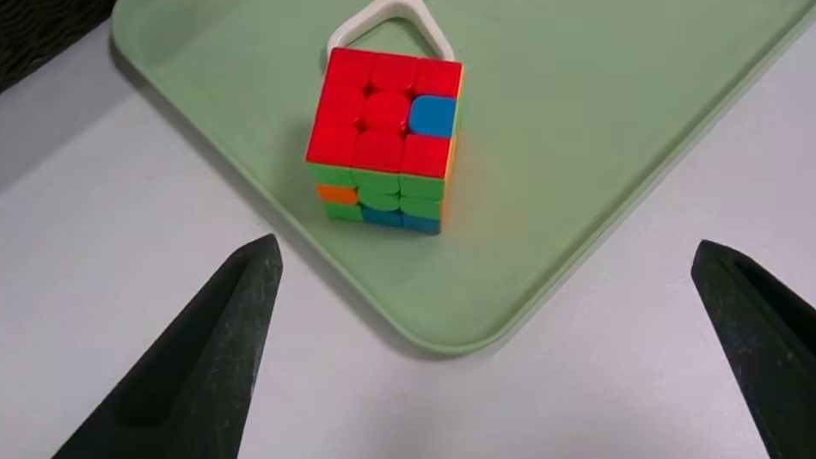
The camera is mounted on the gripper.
The horizontal direction the multicoloured puzzle cube at (x=378, y=157) must move in the image to reach the tray at (x=611, y=50) is right.
Sliding the tray at (x=611, y=50) over to the multicoloured puzzle cube at (x=378, y=157) would move it in the image in this vertical direction: down.
